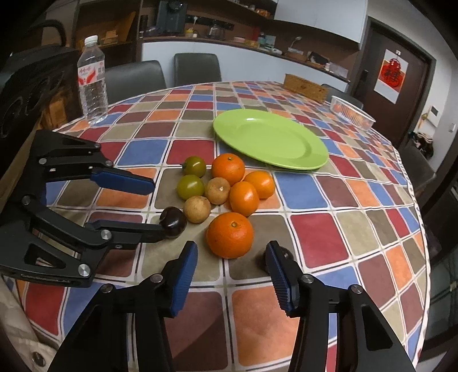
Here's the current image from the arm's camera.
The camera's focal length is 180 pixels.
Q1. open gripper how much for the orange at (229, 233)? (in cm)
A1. approx. 3.9 centimetres

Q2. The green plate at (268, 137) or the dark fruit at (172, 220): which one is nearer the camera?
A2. the dark fruit

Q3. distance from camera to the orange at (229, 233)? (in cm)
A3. approx. 13.5 centimetres

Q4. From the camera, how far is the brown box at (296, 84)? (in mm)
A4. approx. 798 millimetres

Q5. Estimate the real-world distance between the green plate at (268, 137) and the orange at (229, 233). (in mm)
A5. approx. 239 millimetres

